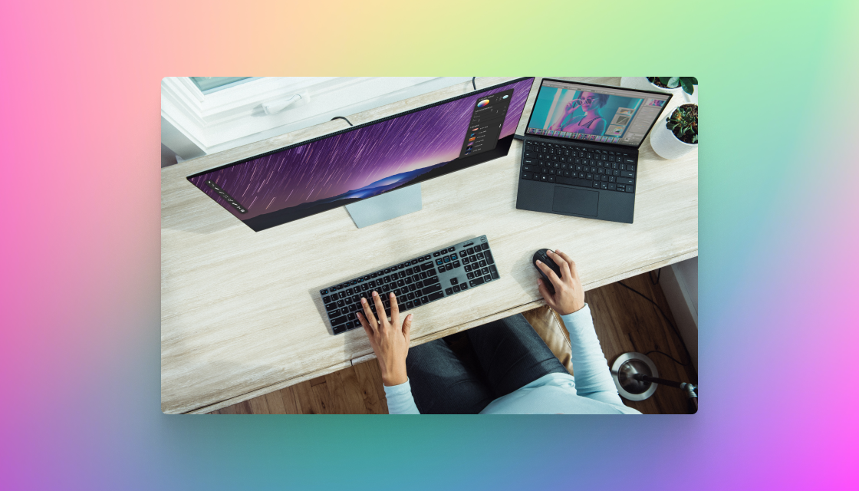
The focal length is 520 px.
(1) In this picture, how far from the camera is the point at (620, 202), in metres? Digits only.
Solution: 1.25
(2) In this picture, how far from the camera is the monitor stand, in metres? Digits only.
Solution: 1.23
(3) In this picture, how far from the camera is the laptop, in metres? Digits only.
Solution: 1.26
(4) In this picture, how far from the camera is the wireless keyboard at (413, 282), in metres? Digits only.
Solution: 1.22
